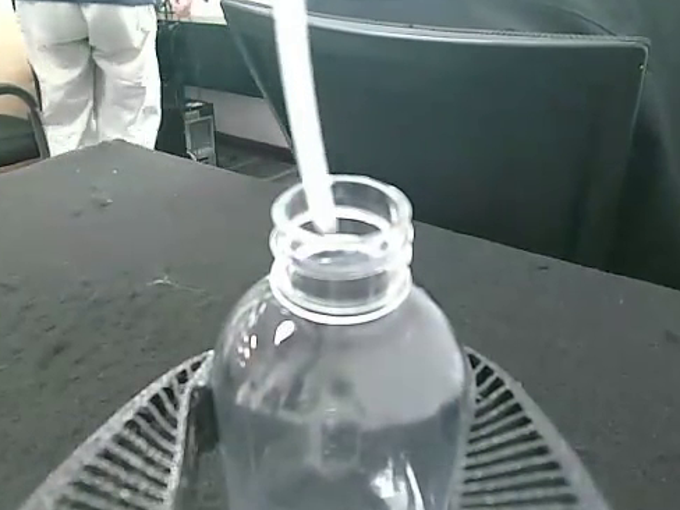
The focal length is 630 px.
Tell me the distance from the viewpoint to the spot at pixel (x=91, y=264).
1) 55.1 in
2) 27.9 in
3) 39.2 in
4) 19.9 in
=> 4
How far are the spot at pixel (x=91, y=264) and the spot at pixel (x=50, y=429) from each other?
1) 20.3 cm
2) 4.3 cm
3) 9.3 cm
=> 1
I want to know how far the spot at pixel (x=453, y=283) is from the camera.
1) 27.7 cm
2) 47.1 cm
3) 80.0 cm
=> 2
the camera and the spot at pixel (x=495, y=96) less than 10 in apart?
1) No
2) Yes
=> 1
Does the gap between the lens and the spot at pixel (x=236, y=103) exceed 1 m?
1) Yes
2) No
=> 1
